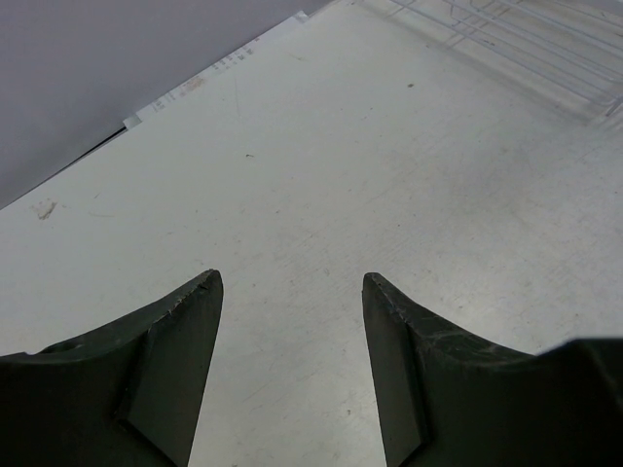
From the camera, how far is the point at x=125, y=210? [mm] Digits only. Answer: 445
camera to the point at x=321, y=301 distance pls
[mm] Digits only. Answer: 336
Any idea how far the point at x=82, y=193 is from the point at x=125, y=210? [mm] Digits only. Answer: 80
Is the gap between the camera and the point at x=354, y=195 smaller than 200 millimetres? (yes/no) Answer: no
